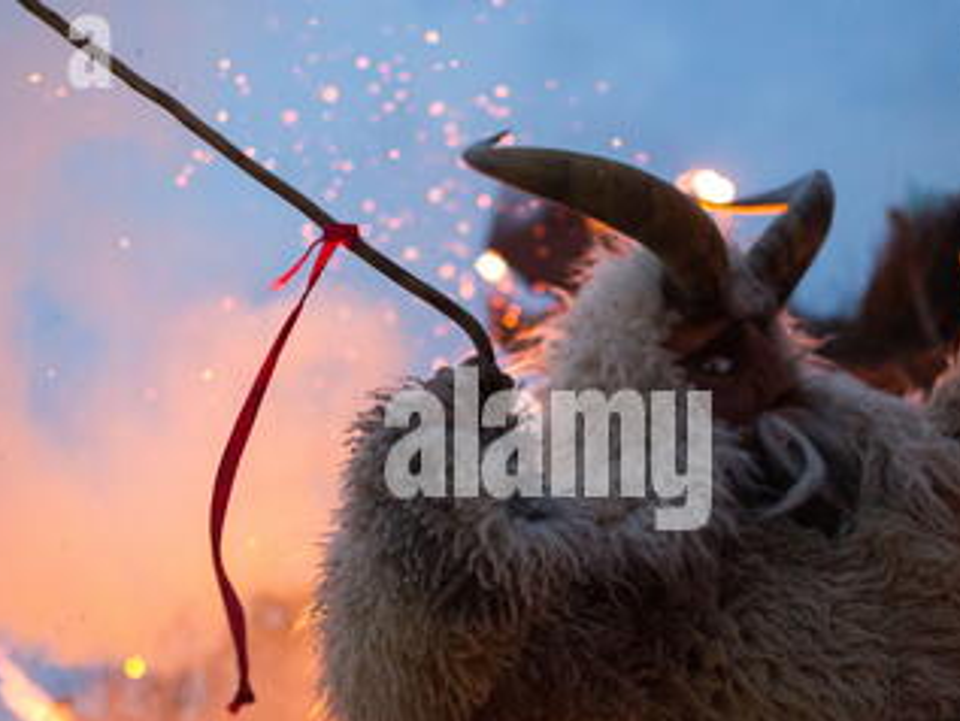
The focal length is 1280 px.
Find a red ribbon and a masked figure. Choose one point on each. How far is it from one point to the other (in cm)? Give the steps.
Red ribbon: pixel (243, 434), depth ≈ 135.9 cm
Masked figure: pixel (791, 571), depth ≈ 156.5 cm
Gap in the image plane ≈ 63.9 cm
Depth gap = 156.5 - 135.9 = 20.6 cm
Distance = √(gap in the image plane² + depth gap²) = √(63.9² + 20.6²) = 67.1 cm
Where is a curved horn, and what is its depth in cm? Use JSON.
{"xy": [619, 207], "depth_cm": 145.8}
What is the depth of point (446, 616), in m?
1.339
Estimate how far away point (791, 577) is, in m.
1.558
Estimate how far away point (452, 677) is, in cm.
136.7
